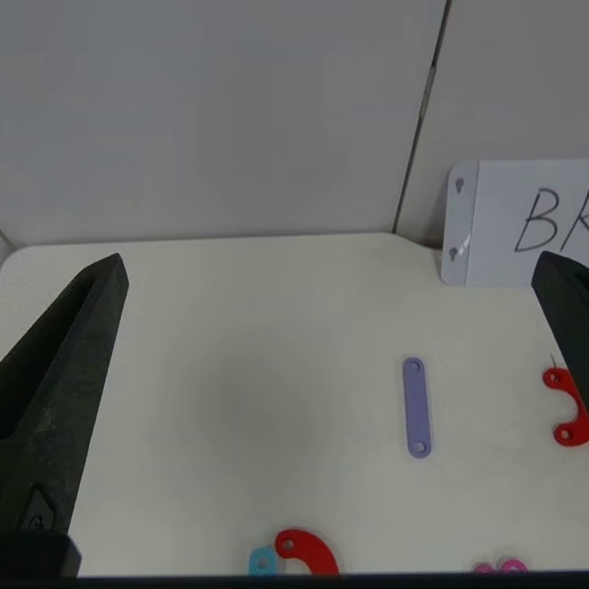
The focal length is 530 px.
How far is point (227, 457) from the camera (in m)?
0.440
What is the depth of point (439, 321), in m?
0.501
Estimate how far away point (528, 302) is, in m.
0.510
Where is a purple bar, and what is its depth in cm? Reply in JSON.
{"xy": [416, 405], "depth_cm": 45.3}
